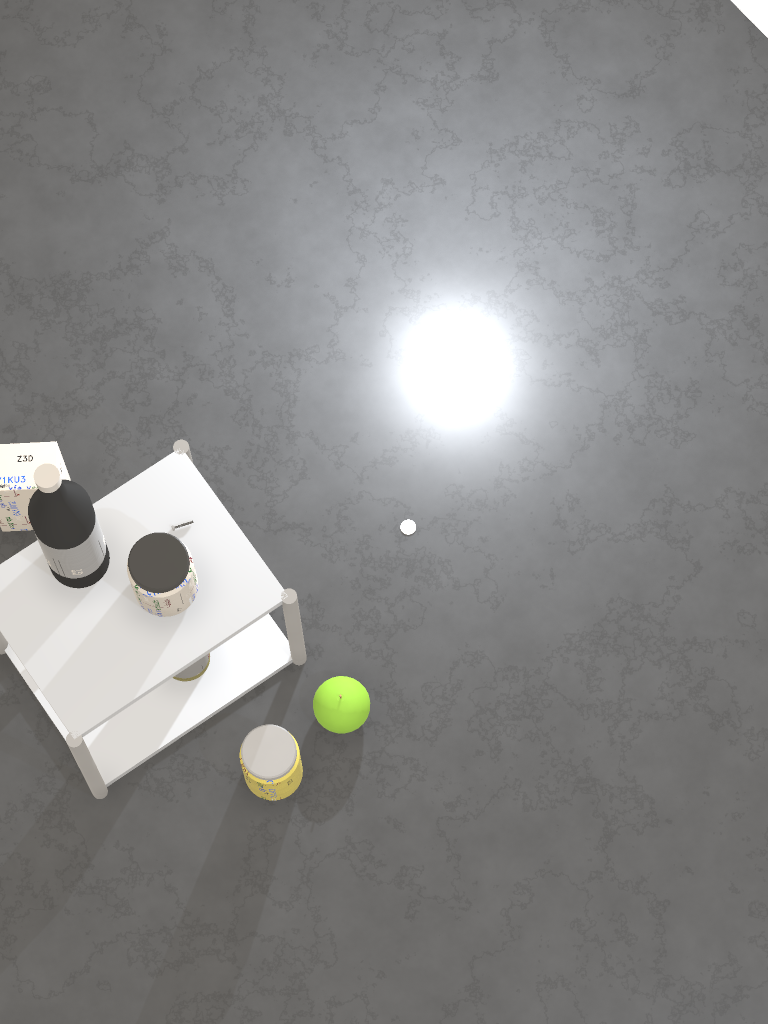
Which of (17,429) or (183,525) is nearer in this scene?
(183,525)

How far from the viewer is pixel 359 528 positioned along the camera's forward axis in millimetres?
3619

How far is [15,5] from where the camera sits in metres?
3.90

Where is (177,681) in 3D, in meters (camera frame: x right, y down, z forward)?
(-0.274, 0.225, 3.537)

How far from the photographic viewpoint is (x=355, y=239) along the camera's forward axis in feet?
12.35

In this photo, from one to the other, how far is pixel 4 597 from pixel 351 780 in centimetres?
53.1

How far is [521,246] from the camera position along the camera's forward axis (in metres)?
3.76

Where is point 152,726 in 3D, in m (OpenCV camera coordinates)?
(-0.306, 0.283, 3.517)

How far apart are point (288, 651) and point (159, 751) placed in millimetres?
216

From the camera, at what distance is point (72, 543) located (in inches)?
124.29

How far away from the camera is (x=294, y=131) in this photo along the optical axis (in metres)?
3.82

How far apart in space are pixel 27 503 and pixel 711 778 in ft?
3.19

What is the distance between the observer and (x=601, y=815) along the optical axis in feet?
11.42

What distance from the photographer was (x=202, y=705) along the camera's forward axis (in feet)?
11.57

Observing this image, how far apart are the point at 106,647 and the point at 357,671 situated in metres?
0.41

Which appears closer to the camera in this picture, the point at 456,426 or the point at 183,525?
the point at 183,525

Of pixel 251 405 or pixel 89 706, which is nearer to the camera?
pixel 89 706
